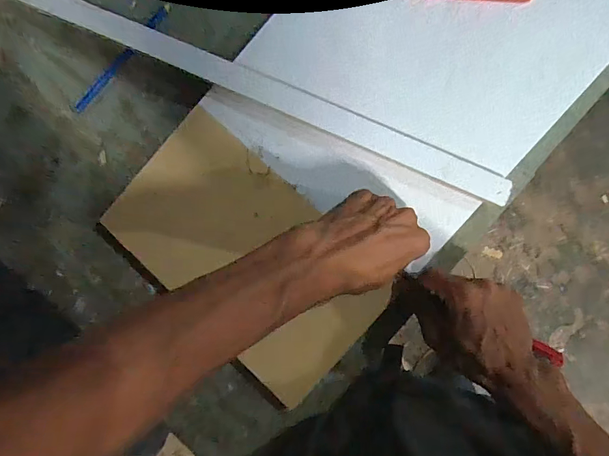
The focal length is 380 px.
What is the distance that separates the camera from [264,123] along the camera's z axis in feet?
1.361

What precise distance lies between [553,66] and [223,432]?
1.701 feet

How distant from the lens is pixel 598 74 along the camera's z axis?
0.360 meters

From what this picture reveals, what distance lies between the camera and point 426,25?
38.7 centimetres

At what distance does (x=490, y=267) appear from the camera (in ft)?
3.547

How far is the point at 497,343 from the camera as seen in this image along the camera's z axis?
302 mm

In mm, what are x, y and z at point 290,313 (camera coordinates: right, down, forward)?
(-8, 56, 248)

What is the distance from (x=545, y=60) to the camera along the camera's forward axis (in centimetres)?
37.6

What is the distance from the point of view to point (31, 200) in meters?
0.478

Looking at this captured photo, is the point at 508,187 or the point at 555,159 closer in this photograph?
the point at 508,187

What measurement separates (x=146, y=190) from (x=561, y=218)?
3.648ft

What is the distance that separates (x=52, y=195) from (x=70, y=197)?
0.023m

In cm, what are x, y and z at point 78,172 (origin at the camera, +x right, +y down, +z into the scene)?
(-26.0, -6.3, 46.9)

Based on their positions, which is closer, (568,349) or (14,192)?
(14,192)

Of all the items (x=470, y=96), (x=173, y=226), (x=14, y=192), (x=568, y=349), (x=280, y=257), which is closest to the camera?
(x=280, y=257)

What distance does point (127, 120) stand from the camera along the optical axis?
1.536 ft

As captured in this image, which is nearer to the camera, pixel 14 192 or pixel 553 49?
pixel 553 49

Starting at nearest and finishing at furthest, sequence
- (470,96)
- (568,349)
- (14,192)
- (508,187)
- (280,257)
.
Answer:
(280,257) < (508,187) < (470,96) < (14,192) < (568,349)

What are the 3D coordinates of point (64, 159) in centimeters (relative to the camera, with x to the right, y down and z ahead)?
(-27.7, -7.9, 47.2)

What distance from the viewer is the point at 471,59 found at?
0.390 meters

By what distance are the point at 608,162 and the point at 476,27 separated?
95.8cm

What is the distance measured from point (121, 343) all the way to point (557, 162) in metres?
1.222

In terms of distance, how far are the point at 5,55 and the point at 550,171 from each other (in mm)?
1217
